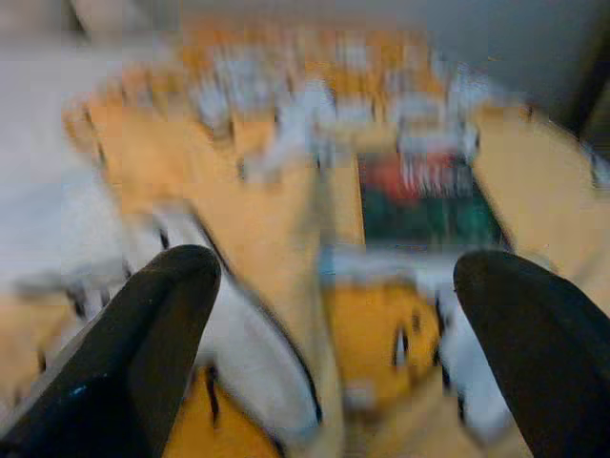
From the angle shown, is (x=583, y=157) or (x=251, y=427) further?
(x=583, y=157)

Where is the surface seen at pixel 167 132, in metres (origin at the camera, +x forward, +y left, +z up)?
(0.501, 0.188, 0.124)

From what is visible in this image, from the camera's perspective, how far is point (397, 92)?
2.363 feet

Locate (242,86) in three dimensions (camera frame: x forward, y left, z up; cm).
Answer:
(72.8, 13.0, 26.7)

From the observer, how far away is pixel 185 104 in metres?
0.578

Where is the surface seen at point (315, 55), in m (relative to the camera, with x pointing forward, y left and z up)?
(0.898, -0.011, 0.401)

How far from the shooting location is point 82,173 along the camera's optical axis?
468 millimetres

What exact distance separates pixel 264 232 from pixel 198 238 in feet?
0.191

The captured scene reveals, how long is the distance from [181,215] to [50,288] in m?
0.121

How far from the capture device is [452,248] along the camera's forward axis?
370mm

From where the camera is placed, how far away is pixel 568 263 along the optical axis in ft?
1.198

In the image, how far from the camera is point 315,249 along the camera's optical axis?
307 mm

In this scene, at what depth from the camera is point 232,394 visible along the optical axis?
0.268 meters

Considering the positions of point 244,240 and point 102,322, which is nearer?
point 102,322

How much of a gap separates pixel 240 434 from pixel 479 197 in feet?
1.112

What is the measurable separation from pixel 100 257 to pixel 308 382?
21.6 cm

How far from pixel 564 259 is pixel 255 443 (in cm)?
32.4

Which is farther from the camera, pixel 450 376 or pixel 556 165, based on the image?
pixel 556 165

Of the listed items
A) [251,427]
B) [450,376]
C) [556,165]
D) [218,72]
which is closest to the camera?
[251,427]

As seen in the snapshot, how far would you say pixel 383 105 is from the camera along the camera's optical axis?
657 millimetres

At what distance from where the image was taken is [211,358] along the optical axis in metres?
0.276

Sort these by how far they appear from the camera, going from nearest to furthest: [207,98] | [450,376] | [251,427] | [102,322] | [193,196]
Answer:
[102,322] → [251,427] → [450,376] → [193,196] → [207,98]

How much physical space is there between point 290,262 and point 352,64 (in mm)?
681
